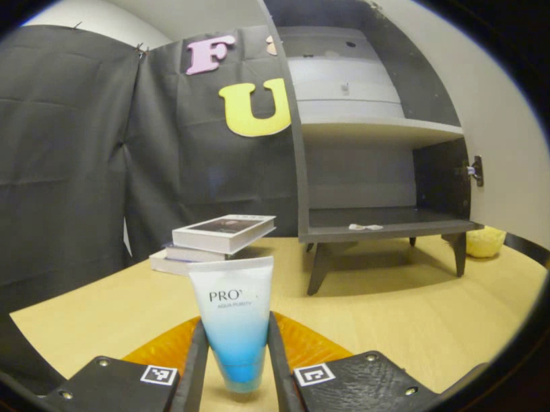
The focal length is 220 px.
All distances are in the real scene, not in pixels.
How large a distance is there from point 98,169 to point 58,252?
467 millimetres

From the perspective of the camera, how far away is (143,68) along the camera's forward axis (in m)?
0.785

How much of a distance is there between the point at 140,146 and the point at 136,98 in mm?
301

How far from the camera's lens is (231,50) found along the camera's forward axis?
85.1 centimetres

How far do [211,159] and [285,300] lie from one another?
730 millimetres

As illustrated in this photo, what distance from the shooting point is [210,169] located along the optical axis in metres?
0.863

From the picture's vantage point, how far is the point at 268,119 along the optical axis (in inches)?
33.24

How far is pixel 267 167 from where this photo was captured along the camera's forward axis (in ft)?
2.843

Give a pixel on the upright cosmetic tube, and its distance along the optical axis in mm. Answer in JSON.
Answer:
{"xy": [234, 320], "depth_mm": 109}

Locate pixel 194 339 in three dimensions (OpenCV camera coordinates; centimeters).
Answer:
(-4.2, 8.7, 9.4)

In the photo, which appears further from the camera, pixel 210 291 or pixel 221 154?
pixel 221 154

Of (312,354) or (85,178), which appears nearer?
(312,354)

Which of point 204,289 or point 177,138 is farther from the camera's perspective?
point 177,138

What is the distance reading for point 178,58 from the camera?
0.825 meters

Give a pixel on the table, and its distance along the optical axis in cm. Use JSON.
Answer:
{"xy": [398, 316], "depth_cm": 22.6}

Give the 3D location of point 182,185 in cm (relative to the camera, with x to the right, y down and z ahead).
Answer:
(-39.5, -10.2, 86.4)

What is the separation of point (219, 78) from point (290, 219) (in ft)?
2.683

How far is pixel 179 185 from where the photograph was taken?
2.831 feet

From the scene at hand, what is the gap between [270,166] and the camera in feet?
2.841
